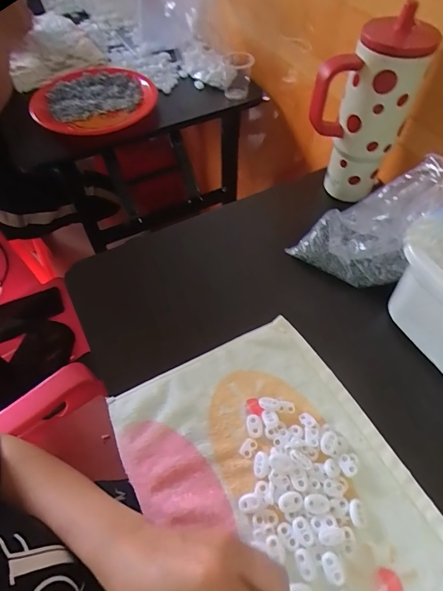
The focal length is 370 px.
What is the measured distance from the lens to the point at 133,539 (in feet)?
0.917

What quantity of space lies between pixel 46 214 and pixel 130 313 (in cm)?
48.1

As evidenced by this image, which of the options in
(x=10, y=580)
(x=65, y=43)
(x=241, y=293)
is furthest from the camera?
(x=65, y=43)

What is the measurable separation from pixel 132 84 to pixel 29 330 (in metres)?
0.660

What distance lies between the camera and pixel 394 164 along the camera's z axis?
55.9 centimetres

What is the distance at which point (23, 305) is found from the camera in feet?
3.312

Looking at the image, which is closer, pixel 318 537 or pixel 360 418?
pixel 318 537

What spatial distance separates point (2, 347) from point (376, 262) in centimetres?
93.7

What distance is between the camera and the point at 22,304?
1.008m

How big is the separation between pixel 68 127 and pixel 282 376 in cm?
61.7

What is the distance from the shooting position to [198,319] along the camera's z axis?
0.737 metres

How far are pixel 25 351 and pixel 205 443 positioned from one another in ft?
2.622

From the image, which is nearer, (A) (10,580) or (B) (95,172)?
(A) (10,580)

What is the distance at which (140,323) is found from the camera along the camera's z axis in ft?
2.404

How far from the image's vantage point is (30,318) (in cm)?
99.7

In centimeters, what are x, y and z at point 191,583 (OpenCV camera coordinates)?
(-1.9, 18.3, 23.4)

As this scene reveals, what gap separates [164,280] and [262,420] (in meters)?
0.363

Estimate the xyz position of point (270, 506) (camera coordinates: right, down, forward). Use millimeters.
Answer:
(44, 188, 327)

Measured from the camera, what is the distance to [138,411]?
14.89 inches

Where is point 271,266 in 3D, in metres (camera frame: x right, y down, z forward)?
(0.091, -0.052, 0.666)

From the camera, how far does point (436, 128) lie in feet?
1.671

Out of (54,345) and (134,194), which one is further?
(134,194)

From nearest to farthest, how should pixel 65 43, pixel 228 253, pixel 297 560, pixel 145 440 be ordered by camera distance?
pixel 297 560 → pixel 145 440 → pixel 228 253 → pixel 65 43
